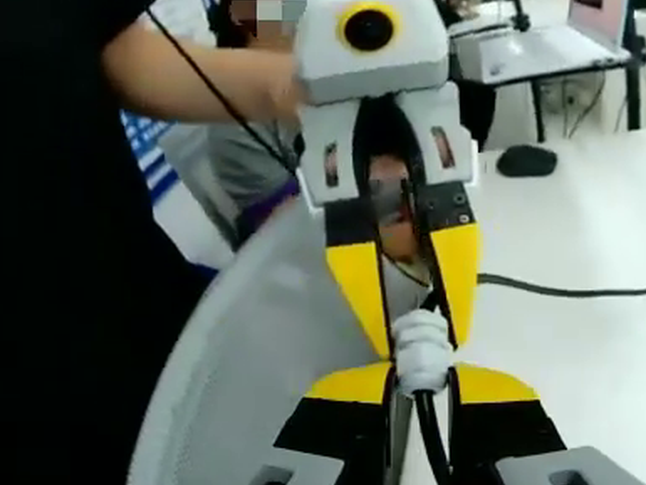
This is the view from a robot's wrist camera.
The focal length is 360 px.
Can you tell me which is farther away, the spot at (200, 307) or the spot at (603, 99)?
The spot at (603, 99).
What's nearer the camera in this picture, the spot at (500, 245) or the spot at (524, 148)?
The spot at (500, 245).
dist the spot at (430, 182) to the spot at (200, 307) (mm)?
222mm.
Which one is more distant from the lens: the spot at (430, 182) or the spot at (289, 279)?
The spot at (289, 279).
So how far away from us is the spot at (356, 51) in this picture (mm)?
147mm.
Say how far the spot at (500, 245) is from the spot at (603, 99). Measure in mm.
1828mm.
